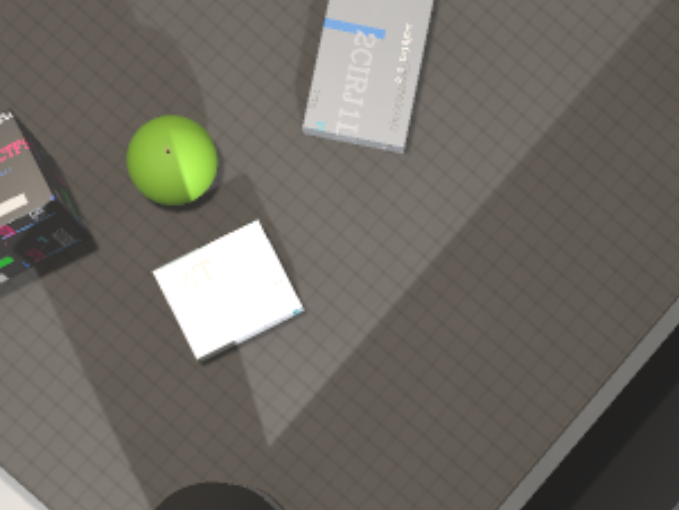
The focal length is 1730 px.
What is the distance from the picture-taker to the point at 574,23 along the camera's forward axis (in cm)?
132.3

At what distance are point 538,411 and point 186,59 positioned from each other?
0.38 meters

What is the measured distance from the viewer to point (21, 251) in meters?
1.23

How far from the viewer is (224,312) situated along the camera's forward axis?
126.3cm

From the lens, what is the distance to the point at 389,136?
4.216 feet

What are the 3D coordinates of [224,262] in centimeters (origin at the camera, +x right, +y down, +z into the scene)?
(-8.4, 0.6, 126.8)

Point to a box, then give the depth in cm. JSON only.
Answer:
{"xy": [368, 59], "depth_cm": 129.3}

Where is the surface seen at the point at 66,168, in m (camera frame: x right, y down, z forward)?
(-0.204, -0.065, 1.308)

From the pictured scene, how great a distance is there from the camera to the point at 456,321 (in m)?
1.29

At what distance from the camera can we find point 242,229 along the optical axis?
127.2cm

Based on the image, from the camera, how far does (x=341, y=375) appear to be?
1.29 m

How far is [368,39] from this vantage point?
1295mm

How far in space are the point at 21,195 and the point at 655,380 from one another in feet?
2.52
